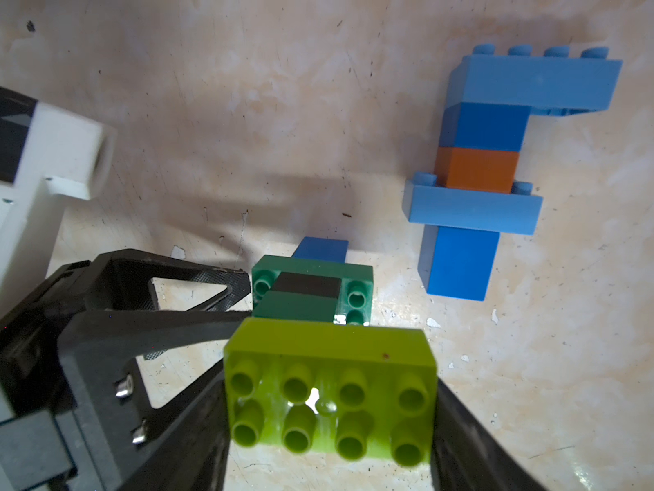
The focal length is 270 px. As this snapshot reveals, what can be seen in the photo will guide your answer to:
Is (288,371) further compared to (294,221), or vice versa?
(294,221)

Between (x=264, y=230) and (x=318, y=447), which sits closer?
(x=318, y=447)

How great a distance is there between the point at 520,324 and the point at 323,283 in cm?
15.1

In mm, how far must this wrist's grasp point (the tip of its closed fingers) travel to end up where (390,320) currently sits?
119

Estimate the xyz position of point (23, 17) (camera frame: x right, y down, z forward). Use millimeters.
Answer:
(-206, -144, 179)

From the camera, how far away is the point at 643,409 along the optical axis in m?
0.197

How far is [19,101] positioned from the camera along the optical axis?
98mm

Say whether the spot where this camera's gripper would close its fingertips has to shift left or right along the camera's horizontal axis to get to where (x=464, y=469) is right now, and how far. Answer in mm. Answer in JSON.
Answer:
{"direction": "right", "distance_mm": 35}

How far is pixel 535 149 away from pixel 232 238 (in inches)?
8.03

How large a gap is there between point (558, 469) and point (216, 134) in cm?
34.8

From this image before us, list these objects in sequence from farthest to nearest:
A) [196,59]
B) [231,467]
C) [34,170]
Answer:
1. [231,467]
2. [196,59]
3. [34,170]

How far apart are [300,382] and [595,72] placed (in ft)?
0.566

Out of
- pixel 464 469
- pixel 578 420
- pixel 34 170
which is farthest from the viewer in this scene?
pixel 578 420

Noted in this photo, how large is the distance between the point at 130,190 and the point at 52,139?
0.110 m

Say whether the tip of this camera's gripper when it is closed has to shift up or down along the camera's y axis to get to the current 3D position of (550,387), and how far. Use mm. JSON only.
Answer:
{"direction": "down", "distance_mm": 47}

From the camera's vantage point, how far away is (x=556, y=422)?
0.210 m

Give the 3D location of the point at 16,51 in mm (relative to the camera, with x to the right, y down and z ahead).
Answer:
(-219, -127, 187)

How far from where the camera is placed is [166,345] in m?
0.114

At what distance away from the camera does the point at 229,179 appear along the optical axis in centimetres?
19.2

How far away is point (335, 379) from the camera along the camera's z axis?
0.267 ft

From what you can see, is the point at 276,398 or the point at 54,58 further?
the point at 54,58

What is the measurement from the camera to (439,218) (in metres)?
0.148

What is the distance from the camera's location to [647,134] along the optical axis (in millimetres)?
151

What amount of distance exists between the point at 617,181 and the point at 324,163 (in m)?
0.172

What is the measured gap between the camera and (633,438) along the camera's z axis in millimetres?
205

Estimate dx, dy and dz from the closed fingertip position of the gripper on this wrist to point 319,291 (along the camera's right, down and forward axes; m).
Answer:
(-0.004, -0.028, 0.030)

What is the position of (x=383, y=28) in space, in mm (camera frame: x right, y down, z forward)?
(32, -116, 154)
